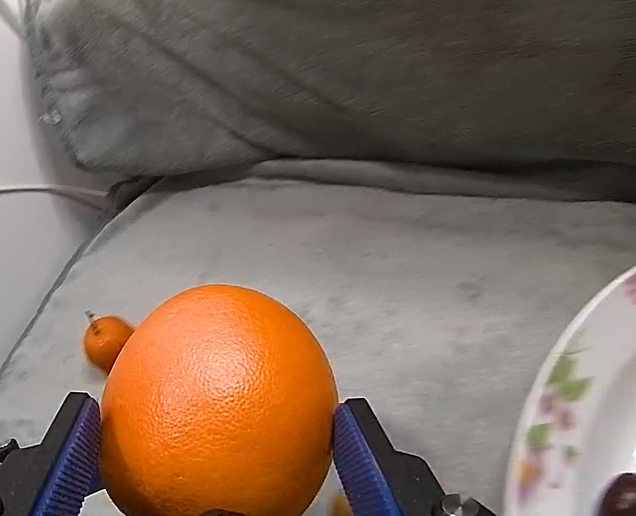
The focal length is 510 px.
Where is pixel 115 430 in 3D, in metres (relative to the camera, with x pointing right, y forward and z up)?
(-0.047, 0.107, -0.041)

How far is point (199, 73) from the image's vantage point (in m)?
0.317

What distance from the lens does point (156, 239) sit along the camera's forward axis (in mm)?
392

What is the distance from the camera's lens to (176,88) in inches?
13.55

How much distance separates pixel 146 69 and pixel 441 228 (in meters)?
0.235

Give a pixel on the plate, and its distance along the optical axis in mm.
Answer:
[610,368], 167 mm

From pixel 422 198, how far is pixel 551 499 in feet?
0.621

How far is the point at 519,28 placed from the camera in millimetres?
183

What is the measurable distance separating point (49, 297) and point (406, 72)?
36.2cm

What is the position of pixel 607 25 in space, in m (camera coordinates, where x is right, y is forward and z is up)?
(0.118, 0.159, 0.089)

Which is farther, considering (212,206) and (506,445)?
(212,206)

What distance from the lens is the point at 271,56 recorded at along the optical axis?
26.3cm

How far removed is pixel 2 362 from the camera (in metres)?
0.385

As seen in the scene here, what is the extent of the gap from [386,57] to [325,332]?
0.143 m

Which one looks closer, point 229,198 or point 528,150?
point 528,150

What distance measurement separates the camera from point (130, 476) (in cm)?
10.2

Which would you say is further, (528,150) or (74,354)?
(74,354)

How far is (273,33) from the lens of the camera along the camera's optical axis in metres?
0.249
